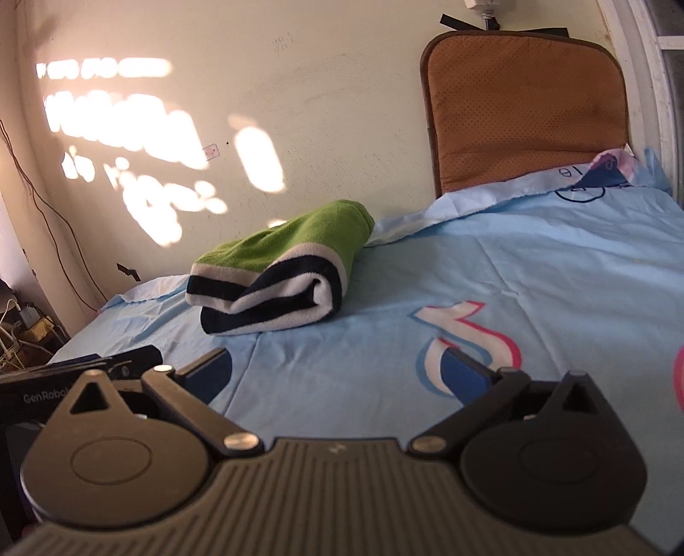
the brown cushion near x=526, y=111 range from camera: 36.0 centimeters.
camera-to-pixel x=393, y=424 distance: 17.4 centimeters.
camera-to-pixel x=277, y=168 distance: 50.3 centimeters.
3D distance between pixel x=444, y=427 and pixel x=393, y=424: 12.7 centimeters.
shallower of pixel x=444, y=427 and pixel x=563, y=234: Pixel x=444, y=427.
closer to viewer pixel x=92, y=385 vs pixel x=295, y=128: Pixel x=92, y=385.
